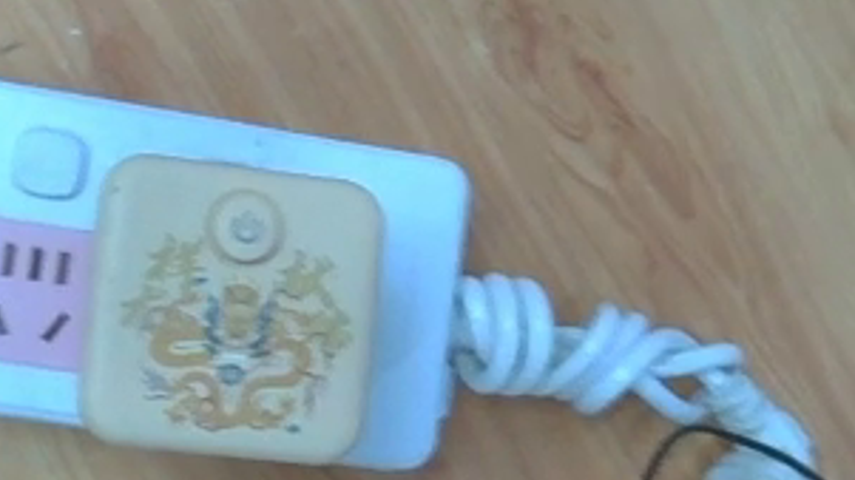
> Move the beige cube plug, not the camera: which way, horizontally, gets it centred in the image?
Right.
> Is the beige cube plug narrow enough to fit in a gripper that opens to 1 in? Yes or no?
No.
